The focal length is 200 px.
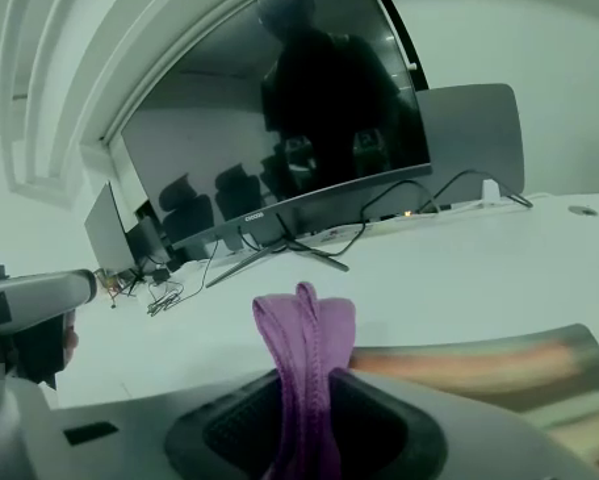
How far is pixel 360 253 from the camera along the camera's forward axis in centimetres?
32.8

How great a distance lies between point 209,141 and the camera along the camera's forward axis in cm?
34.4

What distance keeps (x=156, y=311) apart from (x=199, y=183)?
1.011 ft

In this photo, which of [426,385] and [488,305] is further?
[488,305]

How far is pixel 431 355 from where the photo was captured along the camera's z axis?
0.111 meters

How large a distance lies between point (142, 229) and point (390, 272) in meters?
0.922

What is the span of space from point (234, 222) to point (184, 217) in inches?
5.91

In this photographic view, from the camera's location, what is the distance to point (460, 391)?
3.07 inches

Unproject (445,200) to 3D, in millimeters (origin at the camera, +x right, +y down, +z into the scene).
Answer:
(307, -92, 362)

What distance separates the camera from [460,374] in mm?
88

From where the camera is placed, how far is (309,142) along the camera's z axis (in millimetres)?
289

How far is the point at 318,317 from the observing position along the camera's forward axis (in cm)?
10.5

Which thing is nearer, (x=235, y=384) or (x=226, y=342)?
(x=235, y=384)

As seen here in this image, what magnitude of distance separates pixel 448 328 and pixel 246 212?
0.360 m

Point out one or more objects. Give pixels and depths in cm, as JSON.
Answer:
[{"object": "folded purple cloth", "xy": [305, 347], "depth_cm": 9.5}]

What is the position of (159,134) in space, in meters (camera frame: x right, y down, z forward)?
(-0.304, -0.236, 0.372)

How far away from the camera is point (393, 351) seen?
0.129m

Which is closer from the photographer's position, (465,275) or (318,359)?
(318,359)
